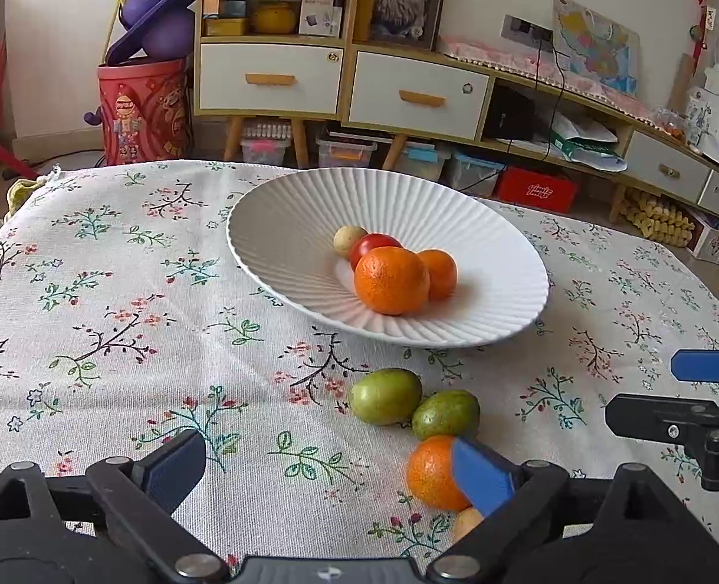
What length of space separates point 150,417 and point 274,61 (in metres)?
1.018

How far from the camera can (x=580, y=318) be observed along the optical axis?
0.321 m

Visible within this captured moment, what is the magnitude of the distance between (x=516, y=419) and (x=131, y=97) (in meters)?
1.148

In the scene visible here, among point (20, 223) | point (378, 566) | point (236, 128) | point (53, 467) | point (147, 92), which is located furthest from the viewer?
point (236, 128)

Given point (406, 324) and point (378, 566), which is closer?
point (378, 566)

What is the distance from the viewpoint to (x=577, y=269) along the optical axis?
390 millimetres

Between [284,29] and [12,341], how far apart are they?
3.686 feet

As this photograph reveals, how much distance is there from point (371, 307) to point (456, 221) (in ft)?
0.444

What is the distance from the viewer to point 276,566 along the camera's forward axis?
2.23 inches

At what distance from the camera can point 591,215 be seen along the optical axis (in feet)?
4.570

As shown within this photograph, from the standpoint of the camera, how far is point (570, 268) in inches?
15.31

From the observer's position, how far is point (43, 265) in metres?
0.249

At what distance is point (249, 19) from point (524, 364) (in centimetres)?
116.1

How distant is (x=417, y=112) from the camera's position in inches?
43.40

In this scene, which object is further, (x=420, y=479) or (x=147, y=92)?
(x=147, y=92)

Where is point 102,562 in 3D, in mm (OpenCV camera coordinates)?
(-39, 40, 49)

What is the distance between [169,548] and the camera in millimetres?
58

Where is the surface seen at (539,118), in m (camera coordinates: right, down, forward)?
(0.561, -0.549, 1.217)

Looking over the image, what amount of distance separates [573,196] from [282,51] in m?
1.014

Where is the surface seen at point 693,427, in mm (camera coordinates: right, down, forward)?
(123, 45, 121)

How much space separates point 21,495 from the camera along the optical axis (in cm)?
6.9

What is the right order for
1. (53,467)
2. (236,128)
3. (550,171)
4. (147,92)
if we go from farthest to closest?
(550,171) > (236,128) > (147,92) > (53,467)

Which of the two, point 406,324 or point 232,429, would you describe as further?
point 406,324
